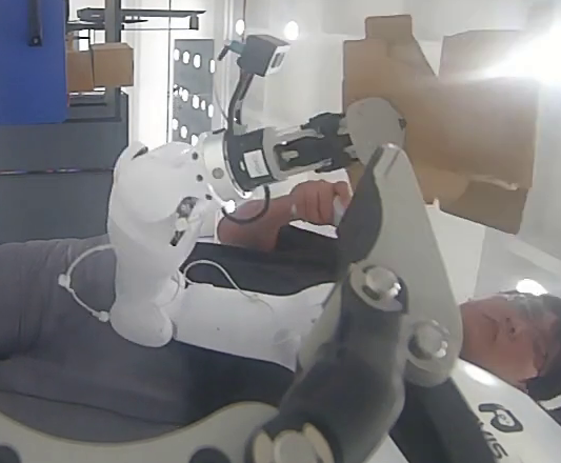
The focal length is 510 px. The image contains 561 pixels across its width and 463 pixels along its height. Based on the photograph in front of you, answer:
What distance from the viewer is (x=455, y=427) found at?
0.094 m

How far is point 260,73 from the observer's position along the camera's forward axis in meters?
0.495

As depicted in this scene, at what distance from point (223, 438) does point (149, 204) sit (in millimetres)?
472

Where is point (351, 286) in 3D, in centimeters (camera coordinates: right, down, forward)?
(1.1, 0.9, 9.4)

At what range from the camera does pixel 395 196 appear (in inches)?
4.48

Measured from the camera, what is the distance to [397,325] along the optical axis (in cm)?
9.2

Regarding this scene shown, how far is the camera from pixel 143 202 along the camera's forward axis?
1.724 feet

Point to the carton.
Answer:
(454, 138)

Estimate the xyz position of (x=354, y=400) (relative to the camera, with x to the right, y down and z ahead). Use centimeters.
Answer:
(0.9, 2.3, 8.1)

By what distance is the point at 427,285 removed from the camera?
103 millimetres

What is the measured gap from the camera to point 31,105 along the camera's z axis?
73.6cm

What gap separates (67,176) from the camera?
318.2 centimetres
